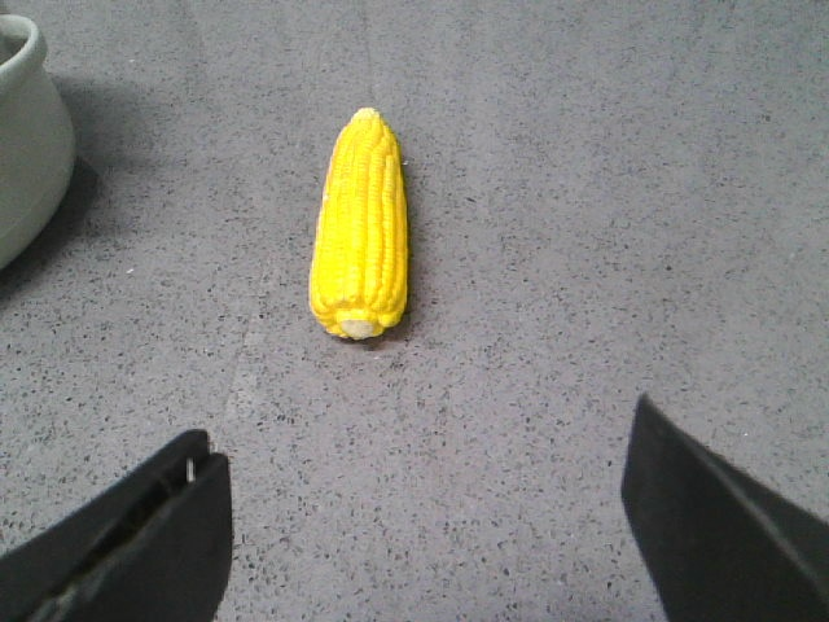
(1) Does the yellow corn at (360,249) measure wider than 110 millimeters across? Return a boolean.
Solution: false
